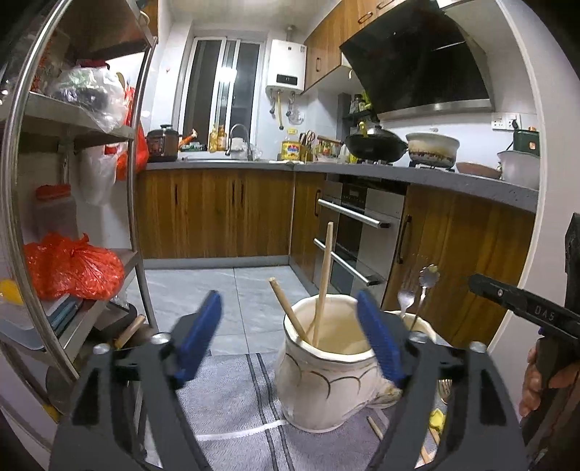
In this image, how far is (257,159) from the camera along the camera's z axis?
1.89 metres

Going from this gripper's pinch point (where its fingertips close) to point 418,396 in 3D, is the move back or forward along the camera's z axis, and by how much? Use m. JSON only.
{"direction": "back", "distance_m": 0.088}

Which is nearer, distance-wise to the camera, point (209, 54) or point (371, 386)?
point (371, 386)

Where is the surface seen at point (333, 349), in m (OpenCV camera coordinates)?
(0.045, 0.110, 0.196)

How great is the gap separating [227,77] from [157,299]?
2.07 m

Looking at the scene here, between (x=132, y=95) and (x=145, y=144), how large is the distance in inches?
13.72

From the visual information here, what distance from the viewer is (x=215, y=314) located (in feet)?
0.33

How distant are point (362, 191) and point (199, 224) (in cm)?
111.7

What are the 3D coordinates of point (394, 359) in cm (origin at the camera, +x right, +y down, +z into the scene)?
(3.8, 4.3, 6.3)

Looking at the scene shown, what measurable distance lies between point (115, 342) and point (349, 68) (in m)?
1.92

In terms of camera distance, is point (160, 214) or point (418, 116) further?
point (160, 214)

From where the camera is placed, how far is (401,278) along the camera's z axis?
619 mm

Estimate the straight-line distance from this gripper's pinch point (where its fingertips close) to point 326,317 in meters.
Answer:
0.08

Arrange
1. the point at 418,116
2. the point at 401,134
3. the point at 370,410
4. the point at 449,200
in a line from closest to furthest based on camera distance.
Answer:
the point at 370,410, the point at 449,200, the point at 418,116, the point at 401,134

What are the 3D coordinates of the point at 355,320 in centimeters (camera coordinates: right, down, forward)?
(6.2, 7.5, 18.7)

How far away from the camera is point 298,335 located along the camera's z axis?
147 millimetres

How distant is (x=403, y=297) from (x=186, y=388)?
27.9cm

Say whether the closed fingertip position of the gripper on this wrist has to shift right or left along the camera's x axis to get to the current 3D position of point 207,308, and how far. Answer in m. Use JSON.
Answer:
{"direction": "left", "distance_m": 0.036}

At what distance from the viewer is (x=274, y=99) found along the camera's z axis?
1.82 m

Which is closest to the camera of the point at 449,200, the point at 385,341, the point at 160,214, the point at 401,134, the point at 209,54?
the point at 385,341

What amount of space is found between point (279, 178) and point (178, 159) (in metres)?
0.94

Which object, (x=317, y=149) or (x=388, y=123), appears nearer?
(x=388, y=123)

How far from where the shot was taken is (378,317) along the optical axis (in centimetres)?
8.7

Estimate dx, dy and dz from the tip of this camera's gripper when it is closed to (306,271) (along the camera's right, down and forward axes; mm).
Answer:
(122, 179, 1286)

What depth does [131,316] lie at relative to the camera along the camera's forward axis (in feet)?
2.11

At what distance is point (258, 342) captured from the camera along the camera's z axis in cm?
94.2

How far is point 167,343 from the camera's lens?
6.8cm
